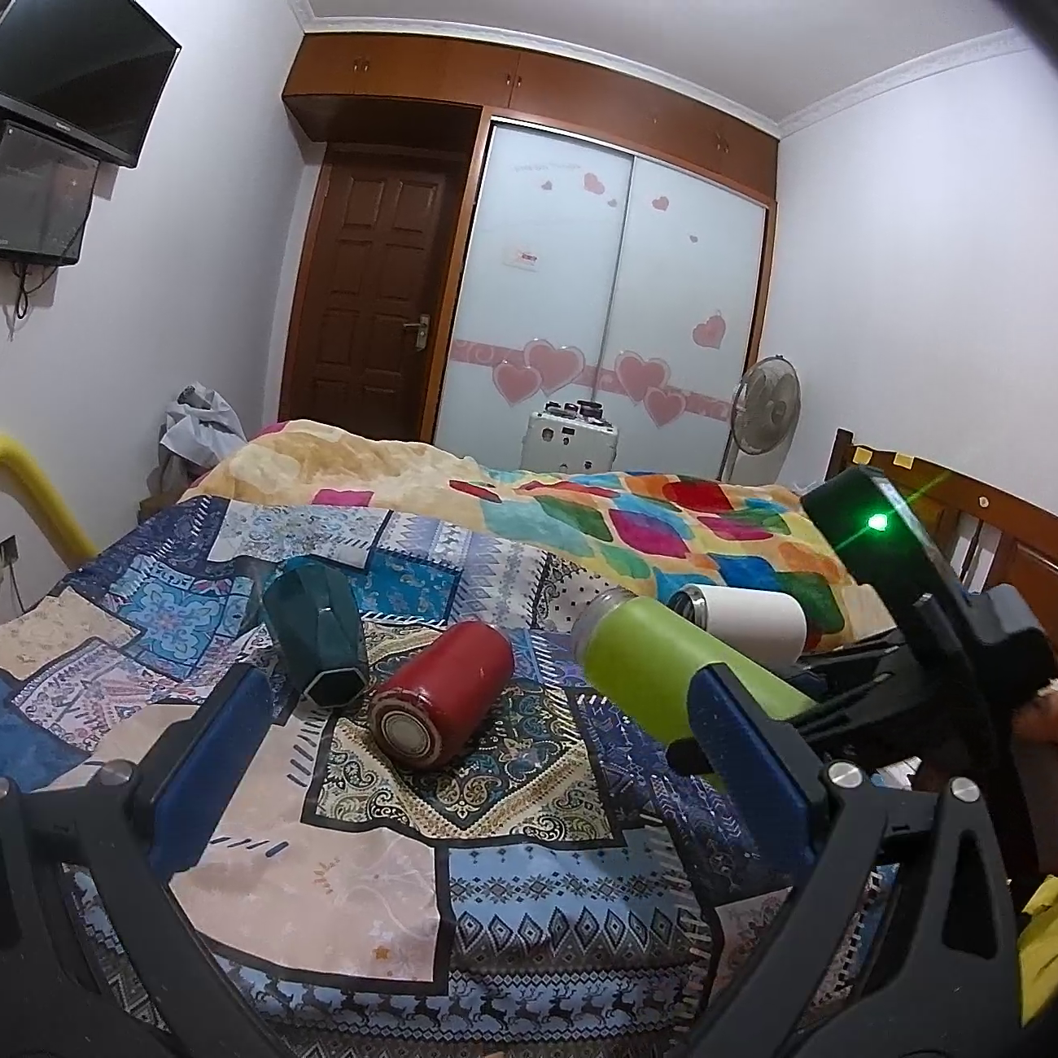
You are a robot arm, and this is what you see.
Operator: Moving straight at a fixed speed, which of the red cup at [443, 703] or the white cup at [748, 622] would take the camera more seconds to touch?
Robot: The white cup
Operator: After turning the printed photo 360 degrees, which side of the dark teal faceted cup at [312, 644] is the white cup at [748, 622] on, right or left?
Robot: Right
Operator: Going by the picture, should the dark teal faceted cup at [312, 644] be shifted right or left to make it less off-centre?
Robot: Right
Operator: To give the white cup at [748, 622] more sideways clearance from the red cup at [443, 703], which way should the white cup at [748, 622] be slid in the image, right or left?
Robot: Right
